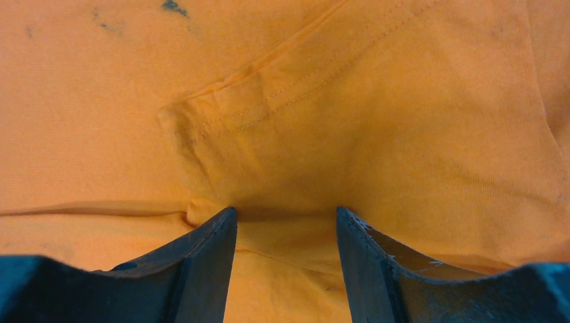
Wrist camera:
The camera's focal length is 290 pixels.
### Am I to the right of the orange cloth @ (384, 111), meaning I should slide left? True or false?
False

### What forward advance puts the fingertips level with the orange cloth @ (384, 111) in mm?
23 mm

